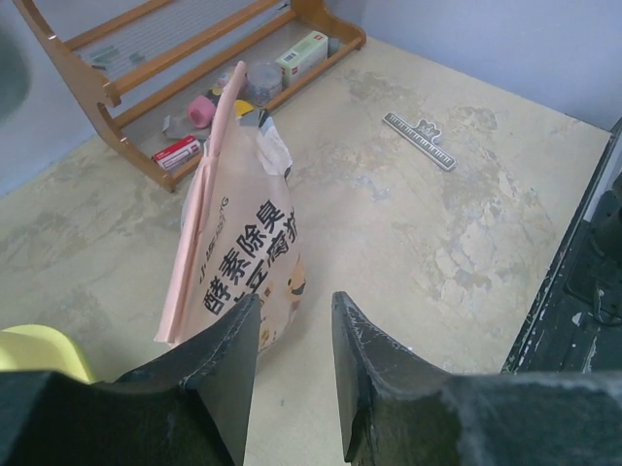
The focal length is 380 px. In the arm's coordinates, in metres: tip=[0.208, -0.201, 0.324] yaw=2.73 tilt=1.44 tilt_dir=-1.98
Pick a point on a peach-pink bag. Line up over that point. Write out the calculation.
Peach-pink bag: pixel (238, 249)
Where the gripper would land: (310, 424)
Offset right in the picture ≈ -0.052 m
Offset up in the picture ≈ 0.094 m
Picture right, in the arm's axes = (cos(yaw), sin(yaw)) = (cos(2.73), sin(2.73)) = (-0.916, 0.400)
Picture up, in the arm's axes = (-sin(yaw), cos(yaw)) = (-0.400, -0.916)
Move = offset right · picture right + offset up · picture up = -0.052 · (-0.916, 0.400) + 0.094 · (-0.400, -0.916) = (0.010, -0.107) m
New position = tip + move = (0.208, -0.201) + (0.010, -0.107) = (0.218, -0.308) m
Length of the move = √(0.010² + (-0.107)²) = 0.107 m
Lined up before moving (within 0.02 m)? 0.107 ≥ 0.02, so no
